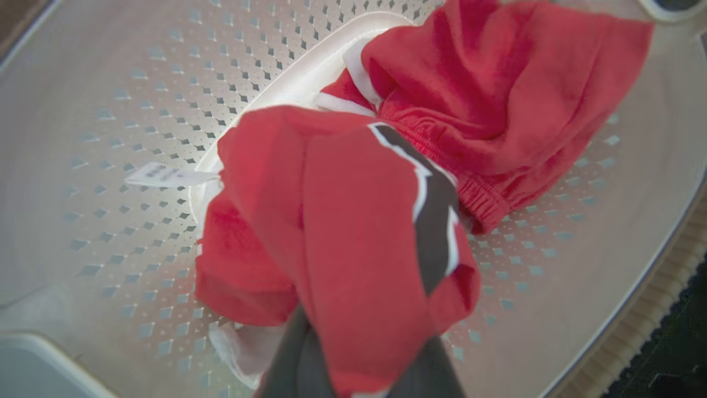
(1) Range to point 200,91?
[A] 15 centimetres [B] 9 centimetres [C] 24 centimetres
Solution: [A]
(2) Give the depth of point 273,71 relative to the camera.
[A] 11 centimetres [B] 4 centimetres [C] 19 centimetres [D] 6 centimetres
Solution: [C]
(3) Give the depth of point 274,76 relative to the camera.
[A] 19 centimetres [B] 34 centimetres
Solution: [A]
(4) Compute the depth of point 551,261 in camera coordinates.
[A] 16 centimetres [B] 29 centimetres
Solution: [A]
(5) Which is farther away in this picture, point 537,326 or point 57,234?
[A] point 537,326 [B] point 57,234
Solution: [A]
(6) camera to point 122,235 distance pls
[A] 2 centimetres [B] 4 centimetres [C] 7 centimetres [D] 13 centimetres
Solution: [D]
